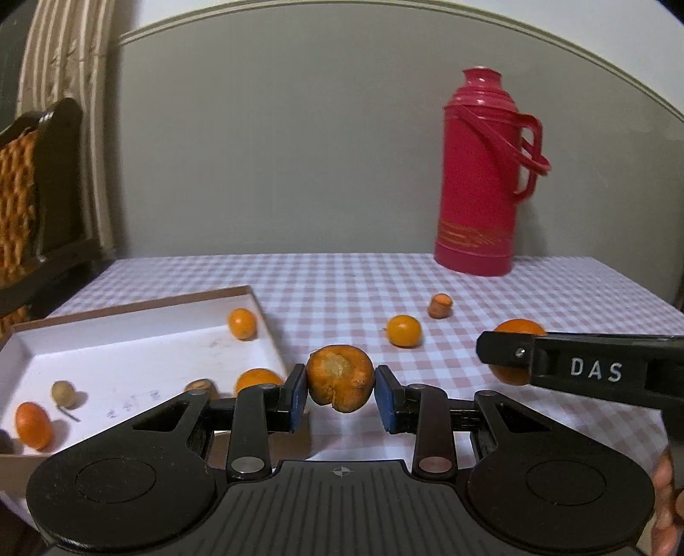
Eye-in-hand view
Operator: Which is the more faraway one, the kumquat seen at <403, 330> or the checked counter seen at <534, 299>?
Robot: Looks like the checked counter.
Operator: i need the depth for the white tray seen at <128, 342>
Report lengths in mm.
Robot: Close to 303 mm.
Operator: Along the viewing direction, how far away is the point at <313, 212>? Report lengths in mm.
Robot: It's roughly 615 mm from the lens.
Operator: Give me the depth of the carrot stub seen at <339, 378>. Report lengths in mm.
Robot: The carrot stub seen at <339, 378> sits about 142 mm away.
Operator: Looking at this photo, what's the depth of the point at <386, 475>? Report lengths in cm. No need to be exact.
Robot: The depth is 6 cm.
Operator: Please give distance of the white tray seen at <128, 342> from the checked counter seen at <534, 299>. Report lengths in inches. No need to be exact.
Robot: Close to 22 in.
